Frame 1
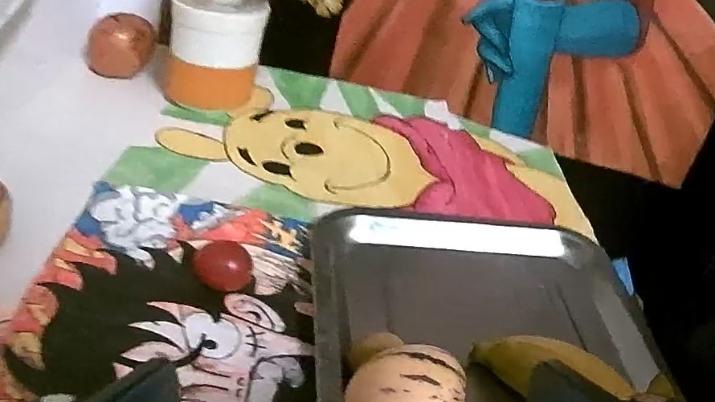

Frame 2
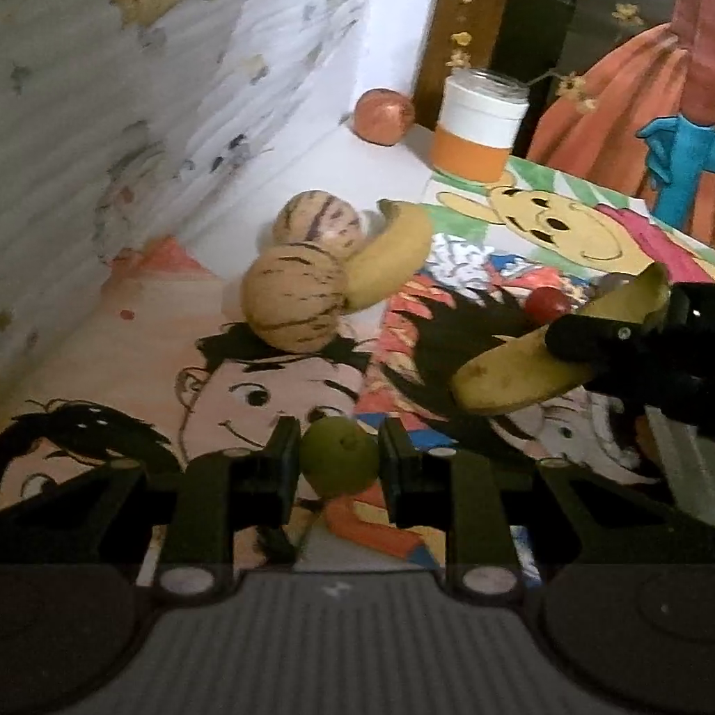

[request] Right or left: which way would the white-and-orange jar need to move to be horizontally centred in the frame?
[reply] left
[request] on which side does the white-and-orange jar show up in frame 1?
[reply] left
